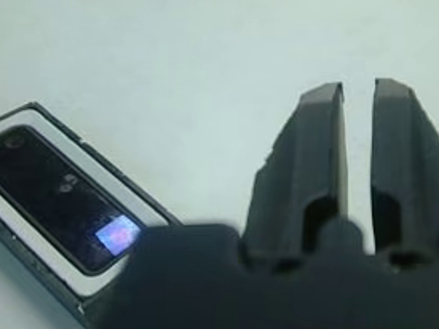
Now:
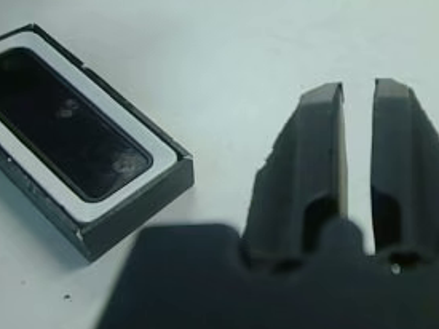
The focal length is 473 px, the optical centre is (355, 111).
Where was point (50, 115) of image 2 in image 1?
[50, 191]
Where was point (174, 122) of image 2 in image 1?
[167, 189]
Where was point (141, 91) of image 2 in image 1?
[135, 161]
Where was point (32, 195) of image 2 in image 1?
[34, 269]
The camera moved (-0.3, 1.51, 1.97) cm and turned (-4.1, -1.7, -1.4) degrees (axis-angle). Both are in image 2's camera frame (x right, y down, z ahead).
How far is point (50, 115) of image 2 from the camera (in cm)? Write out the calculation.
Same point in image 1: (50, 191)
Lens distortion: small
Corrected for the turn = (50, 191) rotated by (4.1, 1.7, 1.4) degrees = (71, 148)
Disparity in y = 148 − 115 = 33 px
Pixels from centre = 148 − 111 = 37 px
Depth = (focal length × move down − pixels from centre × move ahead) / disparity = (473 × 1.51 − 37 × 1.97) / 33 = (714.23 − 72.89) / 33 = 641.34 / 33 = 19.4 cm
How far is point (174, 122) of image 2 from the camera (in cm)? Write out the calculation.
Same point in image 1: (167, 189)
Lens distortion: small
Corrected for the turn = (167, 189) rotated by (4.1, 1.7, 1.4) degrees = (183, 150)
Disparity in y = 150 − 122 = 28 px
Pixels from centre = 150 − 111 = 39 px
Depth = (focal length × move down − pixels from centre × move ahead) / disparity = (473 × 1.51 − 39 × 1.97) / 28 = (714.23 − 76.83) / 28 = 637.4 / 28 = 22.8 cm
